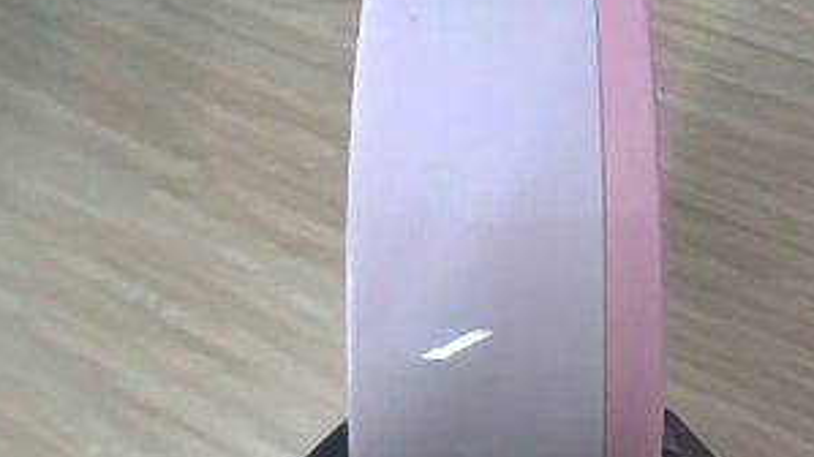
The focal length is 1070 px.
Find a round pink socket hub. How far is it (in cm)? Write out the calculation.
Location: (502, 140)
Endpoints: (349, 310), (662, 310)
Apparent size = 662 - 349 = 313 px
Physical size ≈ 2.7 cm
Distance = focal length * physical size / apparent size = 1070 * 2.7 / 313 = 9.2 cm
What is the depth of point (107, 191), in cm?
33.1
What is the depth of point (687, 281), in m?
0.273
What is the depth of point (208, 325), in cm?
31.4
